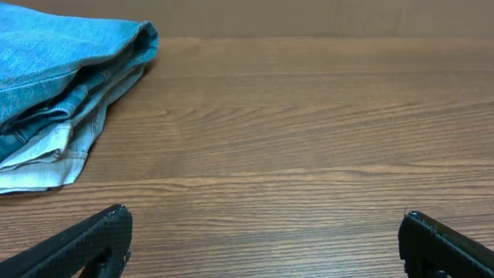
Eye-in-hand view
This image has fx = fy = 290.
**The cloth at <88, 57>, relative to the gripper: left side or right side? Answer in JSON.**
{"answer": "left"}

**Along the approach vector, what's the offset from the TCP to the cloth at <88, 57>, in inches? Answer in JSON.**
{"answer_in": 8.7}

